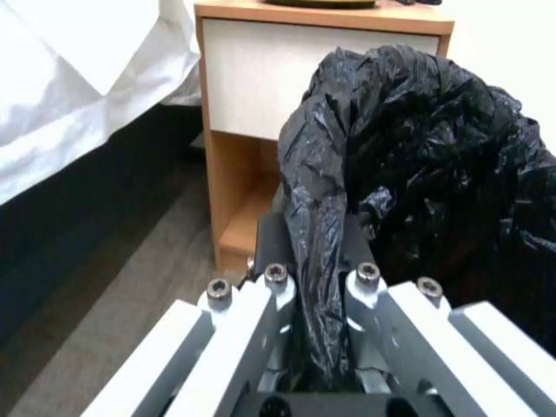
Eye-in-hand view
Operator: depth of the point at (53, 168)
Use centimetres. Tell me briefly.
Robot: It's about 30.0 centimeters away.
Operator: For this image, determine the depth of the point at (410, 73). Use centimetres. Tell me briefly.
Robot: Its depth is about 15.1 centimeters.
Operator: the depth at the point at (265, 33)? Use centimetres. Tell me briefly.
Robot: Close to 44.1 centimeters.
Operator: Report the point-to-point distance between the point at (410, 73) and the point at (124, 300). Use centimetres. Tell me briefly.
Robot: Around 66.0 centimeters.
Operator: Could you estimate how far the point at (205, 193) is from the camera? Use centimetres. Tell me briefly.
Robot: Its depth is about 91.6 centimeters.
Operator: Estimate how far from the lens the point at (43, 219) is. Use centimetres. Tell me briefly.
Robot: It's roughly 35.2 centimeters from the lens.
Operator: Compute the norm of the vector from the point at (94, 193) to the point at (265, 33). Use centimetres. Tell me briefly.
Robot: I get 32.2 centimeters.
